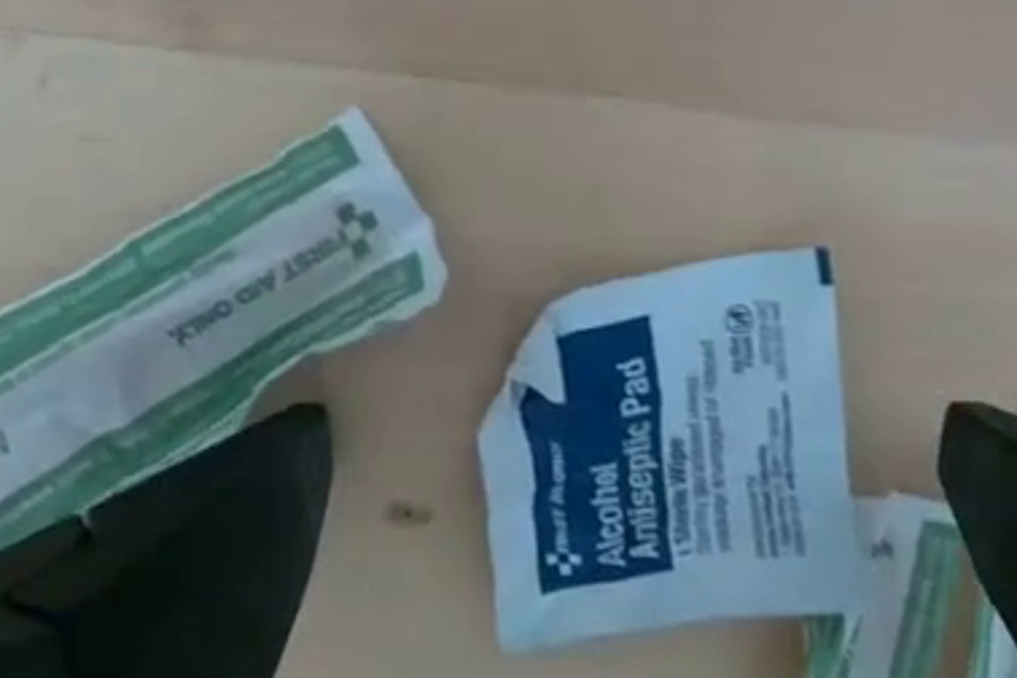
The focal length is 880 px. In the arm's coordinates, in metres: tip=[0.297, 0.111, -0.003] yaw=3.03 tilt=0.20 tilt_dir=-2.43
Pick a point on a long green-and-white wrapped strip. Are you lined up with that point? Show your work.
Long green-and-white wrapped strip: pixel (87, 394)
Spot straight below the gripper: (626, 424)
Gap right in the image ≈ -0.064 m
Gap up in the image ≈ 0.008 m
Image right, in the arm's axes = (cos(yaw), sin(yaw)) = (cos(3.03), sin(3.03)) = (-0.994, 0.111)
Image up, in the arm's axes = (-sin(yaw), cos(yaw)) = (-0.111, -0.994)
Move = gap right * image right + gap up * image up = -0.064 * (-0.994, 0.111) + 0.008 * (-0.111, -0.994) = (0.063, -0.015) m
New position = tip + move = (0.297, 0.111) + (0.063, -0.015) = (0.360, 0.096) m
Distance to move = sqrt(0.063^2 + (-0.015)^2) = 0.065 m
Lined up (within 0.02 m)? 0.065 >= 0.02, so no
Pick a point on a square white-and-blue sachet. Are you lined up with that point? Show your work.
Square white-and-blue sachet: pixel (676, 447)
Spot straight below the gripper: (626, 424)
Gap right in the image ≈ 0.006 m
Gap up in the image ≈ -0.003 m
Image right, in the arm's axes = (cos(yaw), sin(yaw)) = (cos(3.03), sin(3.03)) = (-0.994, 0.111)
Image up, in the arm's axes = (-sin(yaw), cos(yaw)) = (-0.111, -0.994)
Move = gap right * image right + gap up * image up = 0.006 * (-0.994, 0.111) + (-0.003) * (-0.111, -0.994) = (-0.006, 0.004) m
New position = tip + move = (0.297, 0.111) + (-0.006, 0.004) = (0.291, 0.115) m
Distance to move = sqrt((-0.006)^2 + 0.004^2) = 0.007 m
Lined up (within 0.02 m)? 0.007 < 0.02, so yes
